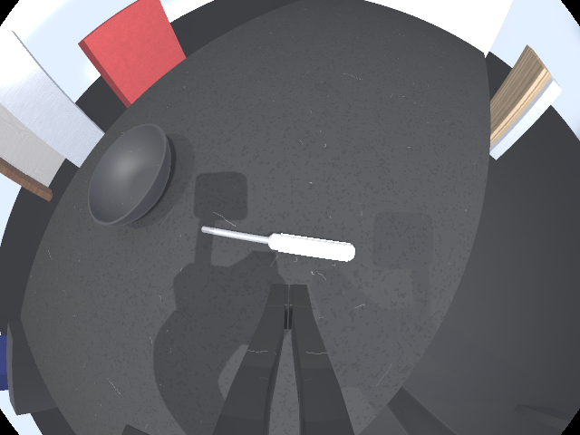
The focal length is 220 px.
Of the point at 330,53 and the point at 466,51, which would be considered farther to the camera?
the point at 466,51

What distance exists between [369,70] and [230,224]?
1.089 feet

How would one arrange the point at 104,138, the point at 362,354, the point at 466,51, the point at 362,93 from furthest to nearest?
the point at 466,51
the point at 104,138
the point at 362,93
the point at 362,354

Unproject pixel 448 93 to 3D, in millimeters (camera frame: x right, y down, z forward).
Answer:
(283, -221, 269)

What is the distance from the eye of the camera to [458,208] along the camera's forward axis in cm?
20.3

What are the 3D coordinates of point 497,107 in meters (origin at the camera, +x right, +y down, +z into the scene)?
(1.381, -0.734, 0.825)

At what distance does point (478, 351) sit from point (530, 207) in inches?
44.28

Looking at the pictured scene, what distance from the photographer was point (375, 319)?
0.176 metres

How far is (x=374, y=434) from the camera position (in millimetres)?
607

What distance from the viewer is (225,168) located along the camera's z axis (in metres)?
0.242

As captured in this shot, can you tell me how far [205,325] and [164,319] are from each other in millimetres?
52

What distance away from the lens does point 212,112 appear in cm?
27.9

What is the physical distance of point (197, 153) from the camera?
0.835ft

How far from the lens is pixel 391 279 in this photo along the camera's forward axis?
7.36 inches

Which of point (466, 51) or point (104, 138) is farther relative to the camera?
point (466, 51)

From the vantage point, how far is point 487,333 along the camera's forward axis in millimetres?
697

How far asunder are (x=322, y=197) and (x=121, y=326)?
290mm
